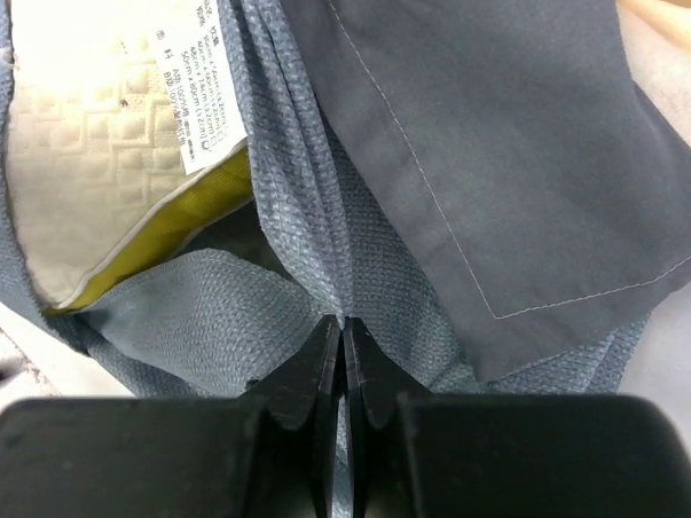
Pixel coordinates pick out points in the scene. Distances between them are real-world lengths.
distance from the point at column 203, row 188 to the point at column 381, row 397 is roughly 12.6 cm
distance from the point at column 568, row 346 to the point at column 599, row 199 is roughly 5.5 cm
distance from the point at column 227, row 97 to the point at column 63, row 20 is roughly 8.2 cm
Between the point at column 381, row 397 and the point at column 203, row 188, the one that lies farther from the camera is the point at column 203, row 188.
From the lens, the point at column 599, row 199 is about 16.3 cm away.
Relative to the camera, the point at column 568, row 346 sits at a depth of 16.9 cm.
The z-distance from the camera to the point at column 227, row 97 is 15.5 cm.
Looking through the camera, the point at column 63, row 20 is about 17.5 cm away.
